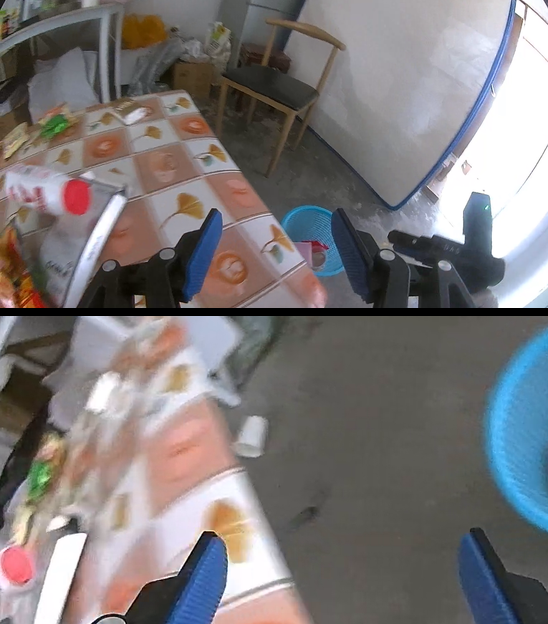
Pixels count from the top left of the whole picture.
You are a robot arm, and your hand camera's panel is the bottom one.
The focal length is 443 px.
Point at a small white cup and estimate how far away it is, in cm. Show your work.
Position in the image: (253, 434)
Edge pixels: (246, 458), (258, 415)
Span in pixels = √((258 − 246)² + (458 − 415)²) = 45 px
Real span ≈ 11.1 cm
Depth = focal length × real span / span in pixels = 443 × 11.1 / 45 = 109.3 cm
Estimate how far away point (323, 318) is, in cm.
114.7
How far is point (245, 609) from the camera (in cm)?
22.5
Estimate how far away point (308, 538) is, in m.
0.851
